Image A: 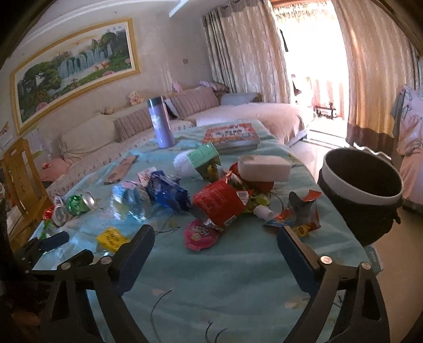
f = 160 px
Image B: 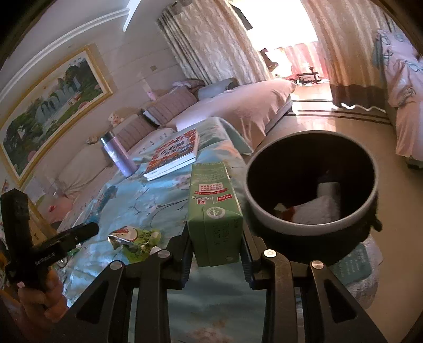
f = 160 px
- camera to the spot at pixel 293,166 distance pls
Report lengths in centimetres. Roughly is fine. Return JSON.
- {"answer_cm": 25}
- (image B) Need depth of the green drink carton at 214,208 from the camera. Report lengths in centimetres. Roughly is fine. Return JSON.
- {"answer_cm": 9}
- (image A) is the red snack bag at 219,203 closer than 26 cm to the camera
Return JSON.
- {"answer": true}
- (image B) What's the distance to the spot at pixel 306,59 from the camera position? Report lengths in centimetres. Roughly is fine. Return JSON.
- {"answer_cm": 182}
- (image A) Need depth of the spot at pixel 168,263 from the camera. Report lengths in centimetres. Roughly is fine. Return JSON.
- {"answer_cm": 17}
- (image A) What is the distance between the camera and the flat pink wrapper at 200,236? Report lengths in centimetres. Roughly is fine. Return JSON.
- {"answer_cm": 19}
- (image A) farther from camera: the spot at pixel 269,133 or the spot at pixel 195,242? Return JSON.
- {"answer": "spot at pixel 269,133"}
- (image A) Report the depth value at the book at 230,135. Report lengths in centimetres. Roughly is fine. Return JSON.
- {"answer_cm": 42}
